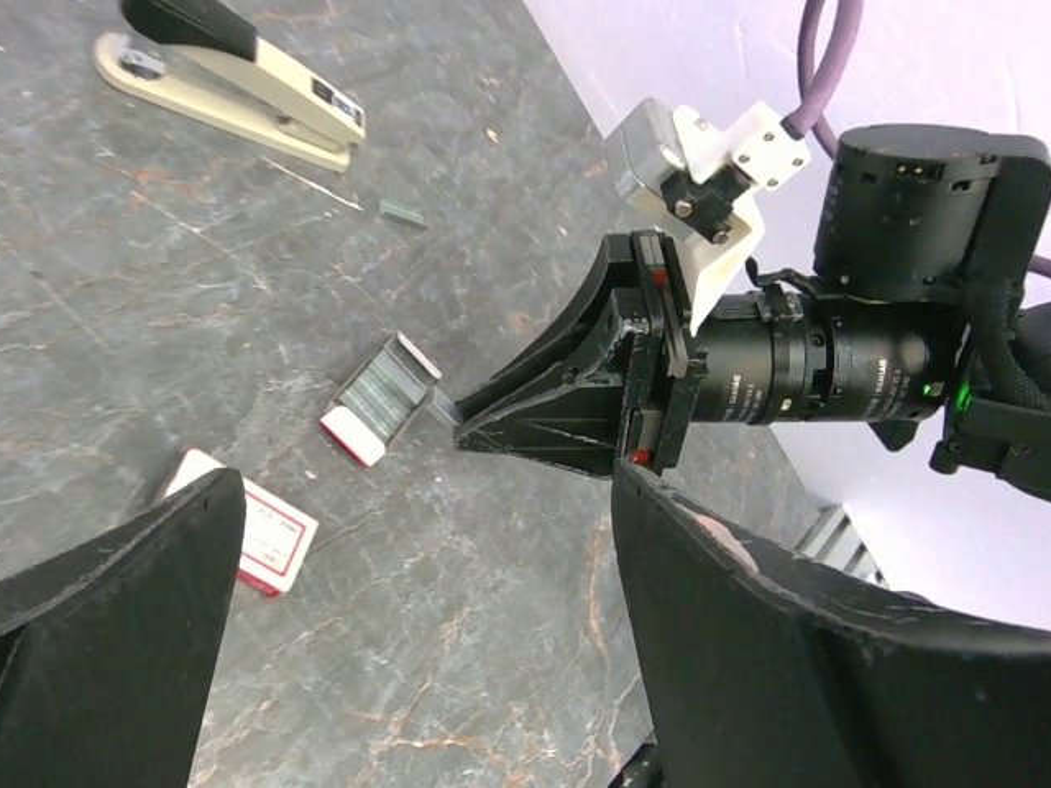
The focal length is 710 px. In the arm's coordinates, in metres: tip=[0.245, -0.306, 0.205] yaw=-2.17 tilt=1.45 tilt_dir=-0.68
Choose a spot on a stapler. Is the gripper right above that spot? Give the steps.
Stapler: pixel (261, 97)
Where the gripper would land: (160, 648)
Gap right in the picture ≈ -0.011 m (measured in the arm's xy plane; from this camera angle, the point appears right of the landing spot)
Gap up in the picture ≈ 0.293 m
Picture right, in the arm's axes = (cos(yaw), sin(yaw)) = (cos(-2.17), sin(-2.17)) = (-0.564, -0.826)
Picture up, in the arm's axes = (-sin(yaw), cos(yaw)) = (0.826, -0.564)
Move = gap right × picture right + gap up × picture up = -0.011 × (-0.564, -0.826) + 0.293 × (0.826, -0.564) = (0.248, -0.156) m
New position = tip + move = (0.245, -0.306) + (0.248, -0.156) = (0.493, -0.462) m
Length of the move = √(0.248² + (-0.156)²) = 0.293 m
Lined up (within 0.02 m)? 0.293 ≥ 0.02, so no
